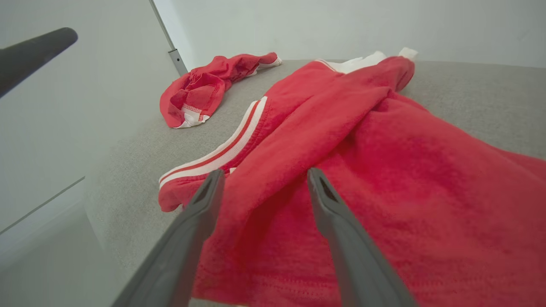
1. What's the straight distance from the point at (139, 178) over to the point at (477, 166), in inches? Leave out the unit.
12.9
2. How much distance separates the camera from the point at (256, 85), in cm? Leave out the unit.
34.9
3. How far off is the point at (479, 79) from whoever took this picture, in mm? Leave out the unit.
195
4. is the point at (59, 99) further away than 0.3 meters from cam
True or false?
True.
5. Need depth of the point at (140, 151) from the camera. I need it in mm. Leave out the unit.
325
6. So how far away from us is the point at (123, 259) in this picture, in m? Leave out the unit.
0.189
